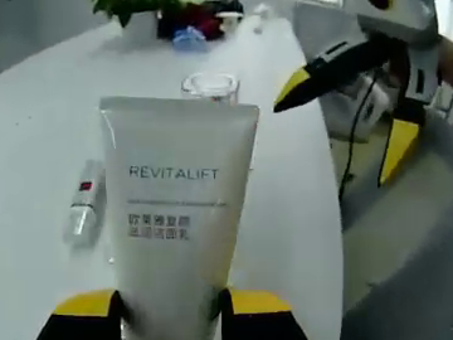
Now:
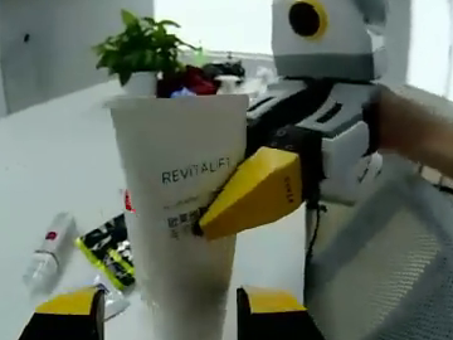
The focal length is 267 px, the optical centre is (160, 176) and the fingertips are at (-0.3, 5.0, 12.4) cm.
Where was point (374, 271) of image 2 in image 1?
[410, 202]
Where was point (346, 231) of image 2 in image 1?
[379, 167]
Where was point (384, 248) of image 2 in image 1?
[416, 185]
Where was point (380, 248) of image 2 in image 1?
[413, 185]
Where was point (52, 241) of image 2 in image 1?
[87, 191]
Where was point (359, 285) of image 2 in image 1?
[393, 220]
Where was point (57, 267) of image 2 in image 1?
[96, 219]
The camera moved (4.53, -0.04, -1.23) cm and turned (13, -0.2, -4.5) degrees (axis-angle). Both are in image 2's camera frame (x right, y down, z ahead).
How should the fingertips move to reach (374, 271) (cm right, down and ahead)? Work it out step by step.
Match in image 1: (410, 202)
Lens distortion: too large to triangulate
Estimated depth ~ 18.4 cm
Right of the camera ~ 20.6 cm
Down from the camera ~ 9.1 cm
Offset = (right, down, depth) - fingertips = (20.6, 9.1, 18.4) - (-0.3, 5.0, 12.4) = (20.9, 4.1, 6.0) cm
If I closed now, would that point be between the fingertips? no
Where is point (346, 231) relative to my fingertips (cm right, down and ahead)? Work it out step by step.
Match in image 1: (379, 167)
Lens distortion: too large to triangulate
Estimated depth ~ 24.2 cm
Right of the camera ~ 20.8 cm
Down from the camera ~ 6.1 cm
Offset = (right, down, depth) - fingertips = (20.8, 6.1, 24.2) - (-0.3, 5.0, 12.4) = (21.1, 1.1, 11.8) cm
If I closed now, would that point be between the fingertips? no
